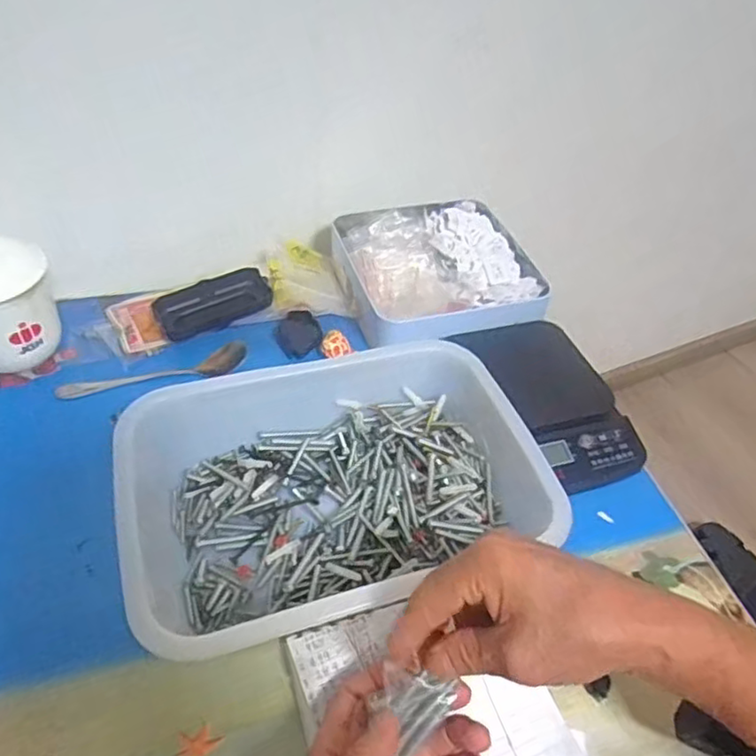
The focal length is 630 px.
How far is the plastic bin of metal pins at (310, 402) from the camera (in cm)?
46.9
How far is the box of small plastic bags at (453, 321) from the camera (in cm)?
66.8
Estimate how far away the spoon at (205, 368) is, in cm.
56.7
